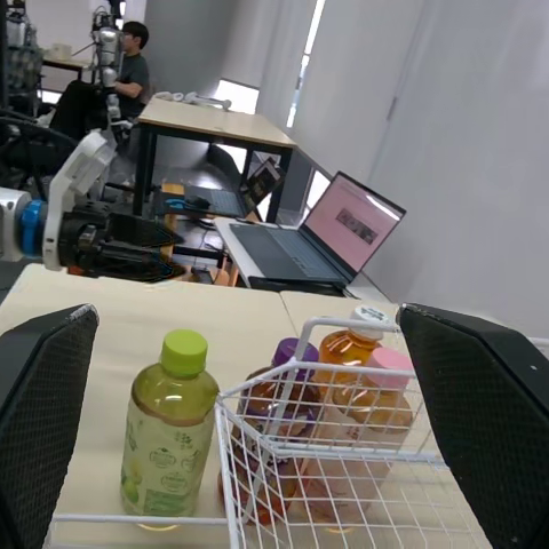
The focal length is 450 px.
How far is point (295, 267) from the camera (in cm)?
111.4
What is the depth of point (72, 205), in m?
0.369
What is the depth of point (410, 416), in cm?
33.2
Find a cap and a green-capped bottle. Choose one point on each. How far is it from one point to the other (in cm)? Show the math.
Cap: at (183, 348), depth ~ 30.5 cm
Green-capped bottle: at (170, 420), depth ~ 30.1 cm
Difference across the image ~ 4.9 cm
Depth difference = 30.5 - 30.1 = 0.4 cm
Total distance = sqrt(difference across the image**2 + depth difference**2) = sqrt(4.9**2 + 0.4**2) = 4.9 cm
